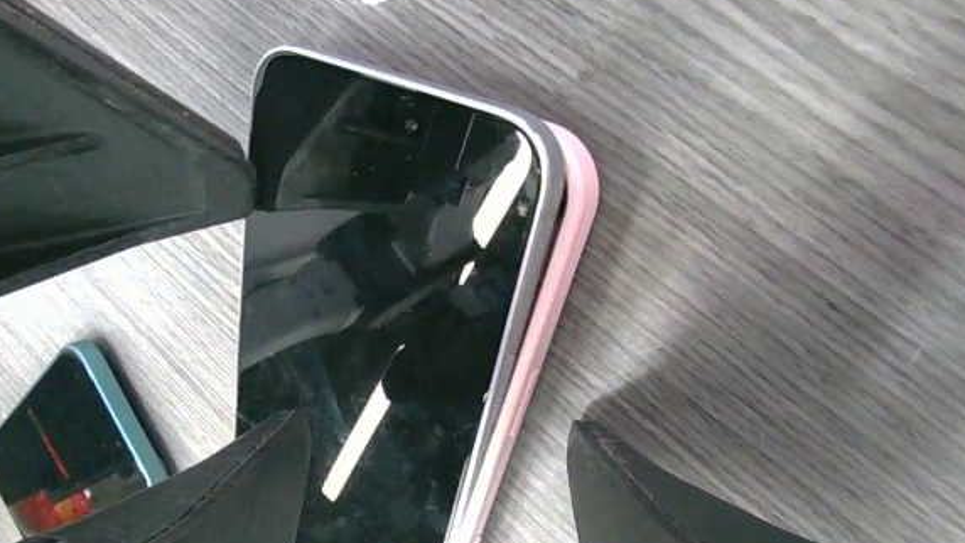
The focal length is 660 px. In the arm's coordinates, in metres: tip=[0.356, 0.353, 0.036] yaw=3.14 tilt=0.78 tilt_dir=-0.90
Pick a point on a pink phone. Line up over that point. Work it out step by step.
Pink phone: pixel (417, 226)
Where the gripper would land: (436, 430)
Gap right in the picture ≈ -0.001 m
Gap up in the picture ≈ 0.046 m
Picture right, in the arm's axes = (cos(yaw), sin(yaw)) = (cos(3.14), sin(3.14)) = (-1.000, 0.002)
Picture up, in the arm's axes = (-sin(yaw), cos(yaw)) = (-0.002, -1.000)
Move = gap right * picture right + gap up * picture up = -0.001 * (-1.000, 0.002) + 0.046 * (-0.002, -1.000) = (0.001, -0.046) m
New position = tip + move = (0.356, 0.353) + (0.001, -0.046) = (0.357, 0.307) m
Length of the move = sqrt(0.001^2 + (-0.046)^2) = 0.046 m
Lined up to begin with (within 0.02 m)? 0.046 >= 0.02, so no
